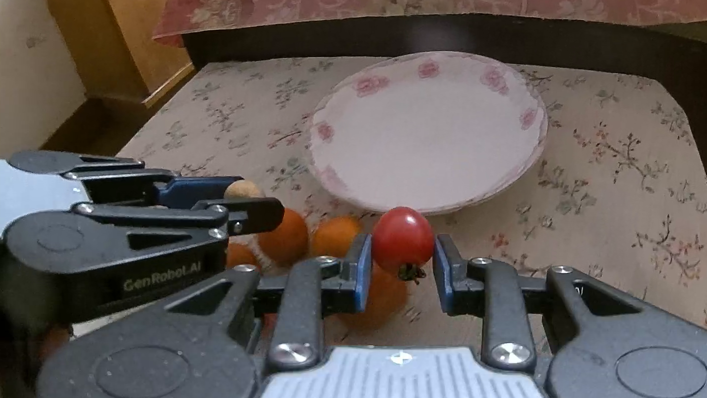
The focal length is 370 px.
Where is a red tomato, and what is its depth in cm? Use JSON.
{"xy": [402, 239], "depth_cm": 13.7}
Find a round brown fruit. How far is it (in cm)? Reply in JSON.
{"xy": [242, 188], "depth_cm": 19.1}
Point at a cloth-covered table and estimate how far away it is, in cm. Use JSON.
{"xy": [622, 167], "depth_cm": 24.5}
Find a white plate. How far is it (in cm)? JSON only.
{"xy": [327, 134], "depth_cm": 29.5}
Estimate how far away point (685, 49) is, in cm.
28.0
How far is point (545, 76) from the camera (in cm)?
33.9
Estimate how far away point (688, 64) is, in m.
0.29
